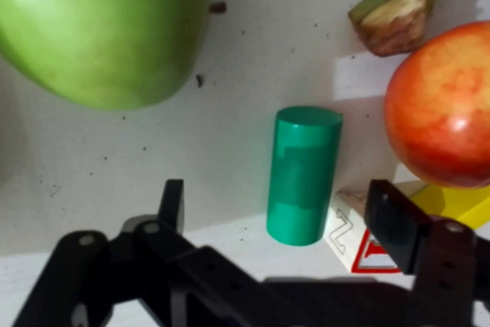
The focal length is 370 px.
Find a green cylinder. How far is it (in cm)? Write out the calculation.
Location: (303, 178)
Endpoints: (291, 245), (310, 106)
Size in pixels = √((310 − 291)² + (245 − 106)²) = 140 px
Actual size ≈ 6.6 cm
Depth = focal length × actual size ÷ size in pixels = 370 × 6.6 ÷ 140 = 17.4 cm
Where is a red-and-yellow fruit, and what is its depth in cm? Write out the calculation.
Location: (460, 106)
Endpoints: (455, 28), (455, 186)
Size in pixels = 186 − 28 = 158 px
Actual size ≈ 6.0 cm
Depth = focal length × actual size ÷ size in pixels = 370 × 6.0 ÷ 158 = 14.1 cm
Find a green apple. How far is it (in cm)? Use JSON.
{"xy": [94, 35], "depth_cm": 10.0}
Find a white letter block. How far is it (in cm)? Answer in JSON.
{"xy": [342, 231], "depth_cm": 19.4}
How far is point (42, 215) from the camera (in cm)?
17.8
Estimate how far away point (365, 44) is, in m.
0.156
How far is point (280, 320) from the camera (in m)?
0.072
